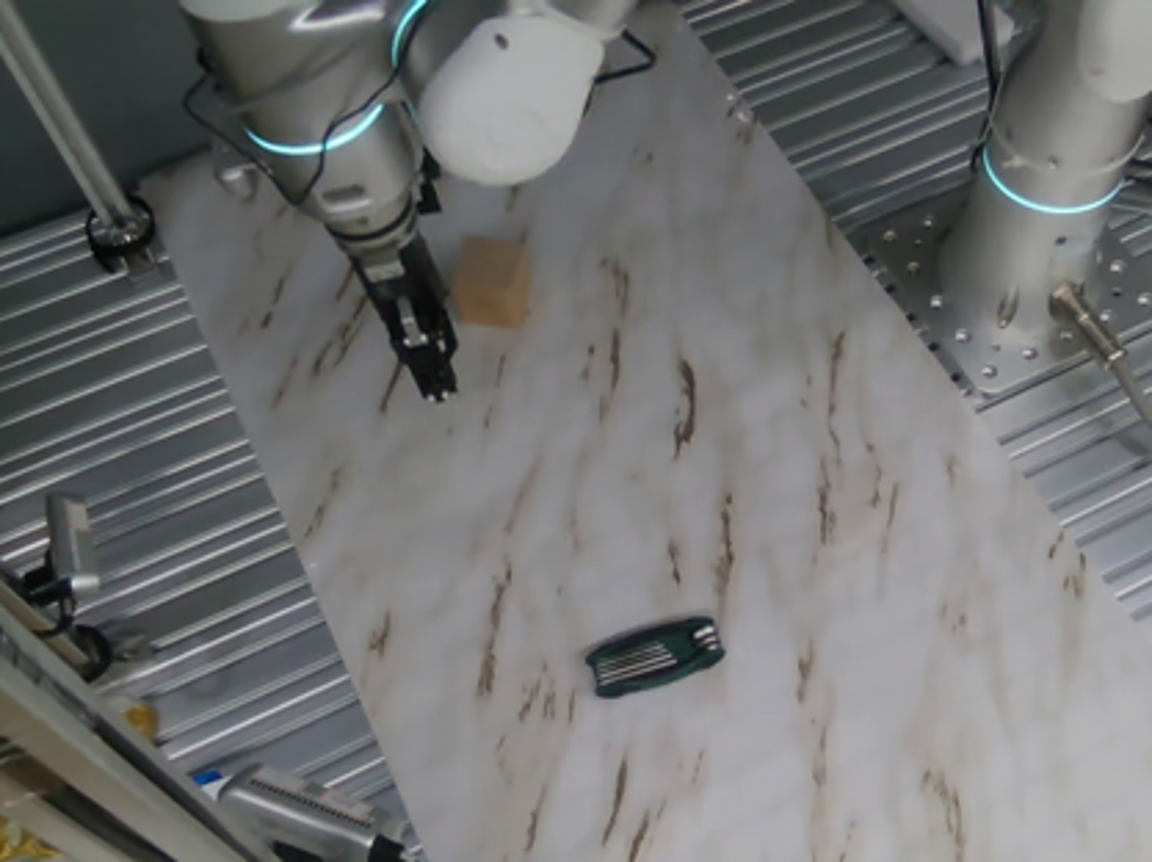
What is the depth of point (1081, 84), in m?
0.97
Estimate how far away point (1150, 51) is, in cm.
94.0
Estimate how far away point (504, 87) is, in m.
0.73
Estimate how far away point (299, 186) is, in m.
0.88
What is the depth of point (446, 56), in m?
0.73
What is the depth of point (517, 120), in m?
0.75
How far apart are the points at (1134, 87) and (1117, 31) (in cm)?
7.8
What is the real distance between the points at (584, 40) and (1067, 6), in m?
0.39
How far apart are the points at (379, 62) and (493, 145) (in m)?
0.10
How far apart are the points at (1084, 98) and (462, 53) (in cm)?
49.7
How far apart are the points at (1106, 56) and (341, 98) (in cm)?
54.2
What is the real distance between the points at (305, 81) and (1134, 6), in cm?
56.2
